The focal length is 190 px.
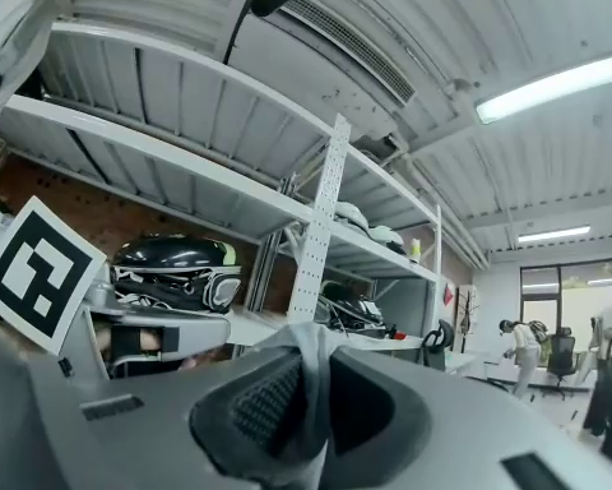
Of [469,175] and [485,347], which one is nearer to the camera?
[469,175]

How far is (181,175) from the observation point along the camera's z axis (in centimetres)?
61.4

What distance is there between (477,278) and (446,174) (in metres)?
3.138

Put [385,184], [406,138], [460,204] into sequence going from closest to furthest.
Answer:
[385,184]
[406,138]
[460,204]

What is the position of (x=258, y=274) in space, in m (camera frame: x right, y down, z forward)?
(-0.288, 0.179, 1.127)

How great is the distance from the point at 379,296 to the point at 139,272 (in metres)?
1.569

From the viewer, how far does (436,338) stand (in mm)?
888

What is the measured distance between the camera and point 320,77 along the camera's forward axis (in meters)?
1.110

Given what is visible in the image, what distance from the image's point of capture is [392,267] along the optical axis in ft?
3.757

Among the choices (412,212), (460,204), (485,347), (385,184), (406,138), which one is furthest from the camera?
(485,347)

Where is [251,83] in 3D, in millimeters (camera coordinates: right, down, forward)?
(-216, -628, 615)

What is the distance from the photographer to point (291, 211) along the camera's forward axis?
62.7 cm

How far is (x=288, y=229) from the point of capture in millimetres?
903

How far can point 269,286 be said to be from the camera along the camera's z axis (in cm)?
122.6

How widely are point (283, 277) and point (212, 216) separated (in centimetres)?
60.2

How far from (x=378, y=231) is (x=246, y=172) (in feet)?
2.987

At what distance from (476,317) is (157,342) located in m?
4.155

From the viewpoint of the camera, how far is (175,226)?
0.985 metres

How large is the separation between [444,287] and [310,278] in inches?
50.64

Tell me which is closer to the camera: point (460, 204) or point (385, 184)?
point (385, 184)

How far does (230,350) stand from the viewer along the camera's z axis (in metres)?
1.030

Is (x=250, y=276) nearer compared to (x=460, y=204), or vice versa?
(x=250, y=276)

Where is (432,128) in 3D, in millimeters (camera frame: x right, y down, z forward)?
(1234, -1169, 1515)
